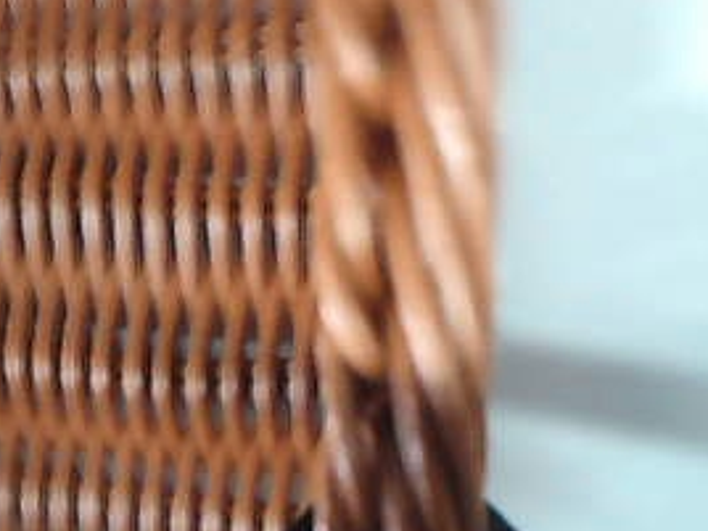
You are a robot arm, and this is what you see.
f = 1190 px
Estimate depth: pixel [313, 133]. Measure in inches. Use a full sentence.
In camera coordinates, pixel [313, 133] has a depth of 6.4 in.
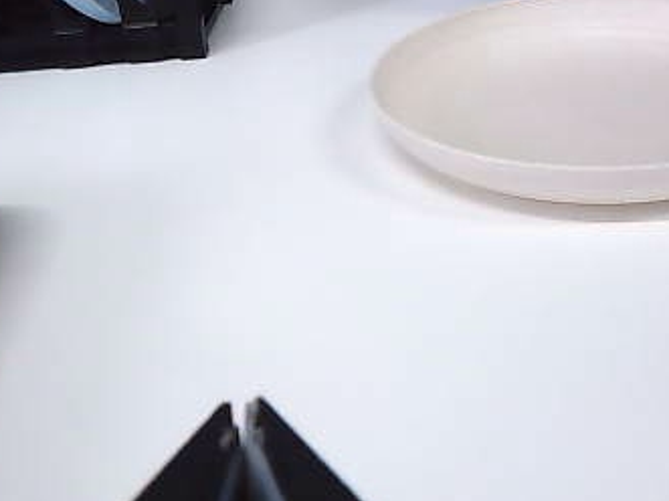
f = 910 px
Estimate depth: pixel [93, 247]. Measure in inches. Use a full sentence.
In camera coordinates, pixel [93, 247] has a depth of 15.3 in.
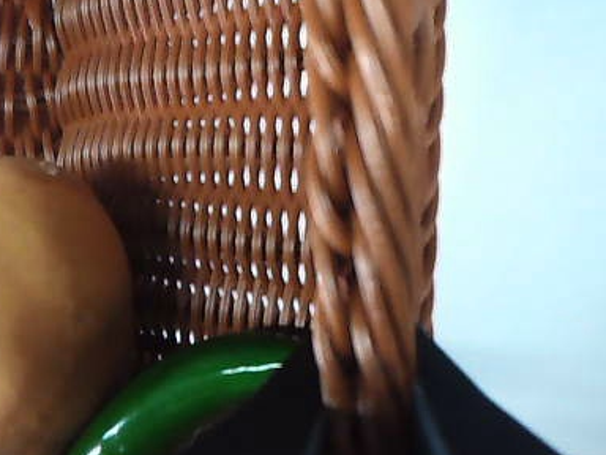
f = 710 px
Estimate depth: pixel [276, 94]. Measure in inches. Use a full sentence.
In camera coordinates, pixel [276, 94] has a depth of 7.0 in.
